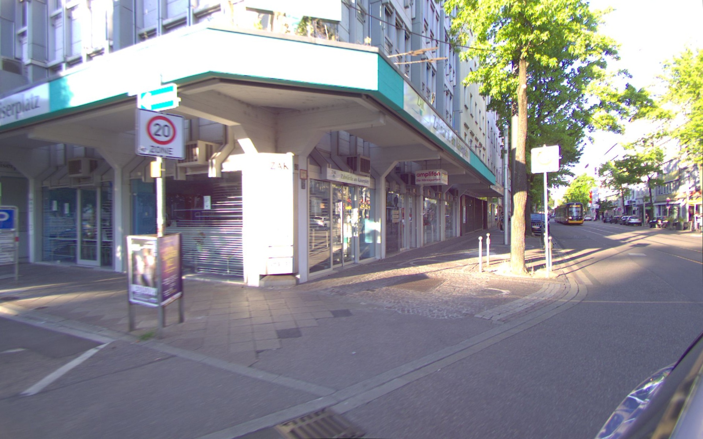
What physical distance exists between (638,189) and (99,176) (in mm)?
92323

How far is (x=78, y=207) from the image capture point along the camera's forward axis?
12.8 m

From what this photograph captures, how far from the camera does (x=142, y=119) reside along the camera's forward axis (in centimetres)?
480

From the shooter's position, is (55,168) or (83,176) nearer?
(83,176)

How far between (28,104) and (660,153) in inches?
2552

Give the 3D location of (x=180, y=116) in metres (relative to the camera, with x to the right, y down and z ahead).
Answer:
(-2.33, -1.34, 5.11)

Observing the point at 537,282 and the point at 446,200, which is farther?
the point at 446,200

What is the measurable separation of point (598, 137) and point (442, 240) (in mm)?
14696

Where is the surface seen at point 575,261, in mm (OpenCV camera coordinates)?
(7632, 1481, 12160)

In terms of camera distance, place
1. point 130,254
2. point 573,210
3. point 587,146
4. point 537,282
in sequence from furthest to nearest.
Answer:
point 573,210
point 587,146
point 537,282
point 130,254

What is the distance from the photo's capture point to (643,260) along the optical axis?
39.2 ft

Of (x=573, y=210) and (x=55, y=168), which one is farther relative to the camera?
(x=573, y=210)

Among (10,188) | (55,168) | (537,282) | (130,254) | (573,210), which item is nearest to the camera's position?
(130,254)

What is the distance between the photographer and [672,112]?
117ft

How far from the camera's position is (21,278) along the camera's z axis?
348 inches

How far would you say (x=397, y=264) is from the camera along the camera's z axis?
10.5 m

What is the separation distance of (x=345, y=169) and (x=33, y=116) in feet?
21.9

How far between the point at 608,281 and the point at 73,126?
42.7ft

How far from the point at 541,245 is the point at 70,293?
18.2 m

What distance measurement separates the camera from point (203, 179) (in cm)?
1550

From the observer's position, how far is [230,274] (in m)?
8.40

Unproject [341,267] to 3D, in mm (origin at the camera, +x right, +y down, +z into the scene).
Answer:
(-149, 1310, 9442)

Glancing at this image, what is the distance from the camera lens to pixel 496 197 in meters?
42.8
